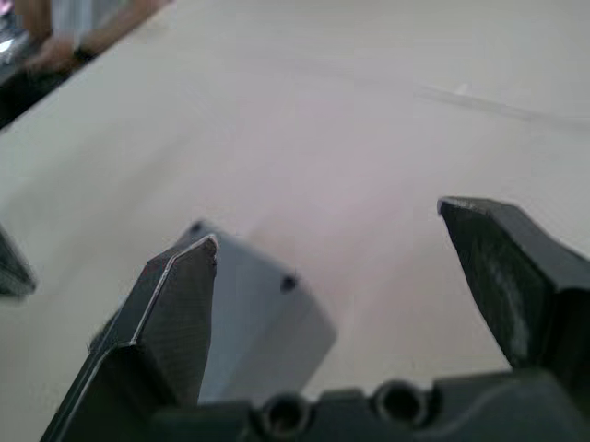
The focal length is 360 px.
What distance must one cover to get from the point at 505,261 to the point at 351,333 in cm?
10.5

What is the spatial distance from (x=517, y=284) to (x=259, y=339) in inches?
3.24

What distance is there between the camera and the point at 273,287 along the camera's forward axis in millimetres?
131

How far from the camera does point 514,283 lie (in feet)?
0.218

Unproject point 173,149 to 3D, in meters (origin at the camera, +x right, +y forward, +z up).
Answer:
(-0.103, 0.309, 0.058)

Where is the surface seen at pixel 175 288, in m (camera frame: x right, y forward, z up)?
(-0.024, 0.073, -0.015)

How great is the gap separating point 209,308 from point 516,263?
0.219 ft

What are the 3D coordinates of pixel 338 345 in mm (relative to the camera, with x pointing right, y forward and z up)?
(20, 163, -58)

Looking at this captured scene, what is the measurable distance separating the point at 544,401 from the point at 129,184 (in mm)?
304

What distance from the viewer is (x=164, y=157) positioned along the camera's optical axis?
1.004 feet

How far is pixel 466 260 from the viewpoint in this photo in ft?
0.283

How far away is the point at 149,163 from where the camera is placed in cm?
30.6

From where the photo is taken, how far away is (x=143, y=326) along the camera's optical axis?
6.2cm

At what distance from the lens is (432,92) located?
26.4cm

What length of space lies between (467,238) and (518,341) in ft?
0.085

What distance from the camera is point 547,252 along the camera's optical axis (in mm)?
63

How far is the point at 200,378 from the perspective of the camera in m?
0.076
